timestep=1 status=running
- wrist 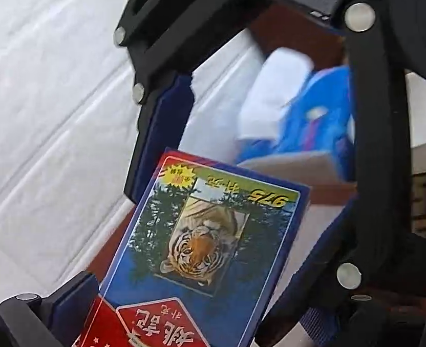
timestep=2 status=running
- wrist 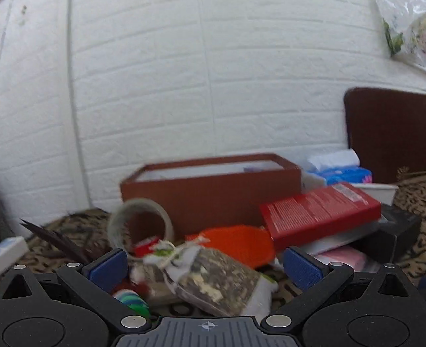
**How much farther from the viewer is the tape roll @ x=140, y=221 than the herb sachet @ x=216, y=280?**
Estimated 15.9cm.

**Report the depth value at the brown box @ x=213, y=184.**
It's about 35.5cm away.

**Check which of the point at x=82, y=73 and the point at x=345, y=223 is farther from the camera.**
The point at x=82, y=73, I'd say.

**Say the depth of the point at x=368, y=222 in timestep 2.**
23.4cm, roughly.

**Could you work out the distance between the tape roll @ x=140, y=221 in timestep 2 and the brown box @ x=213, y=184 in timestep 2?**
They're about 12.7cm apart.

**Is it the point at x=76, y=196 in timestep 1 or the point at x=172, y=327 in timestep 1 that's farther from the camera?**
I think the point at x=76, y=196 in timestep 1.

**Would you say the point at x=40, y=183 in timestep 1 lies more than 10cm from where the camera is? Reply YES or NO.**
YES

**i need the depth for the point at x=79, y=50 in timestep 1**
Estimated at 27.2cm.

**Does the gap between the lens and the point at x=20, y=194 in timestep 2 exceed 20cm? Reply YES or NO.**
YES

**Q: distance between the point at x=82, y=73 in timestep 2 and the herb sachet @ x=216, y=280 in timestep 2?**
About 53.9cm, straight-line.

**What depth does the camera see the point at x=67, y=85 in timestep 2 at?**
Estimated at 49.2cm.

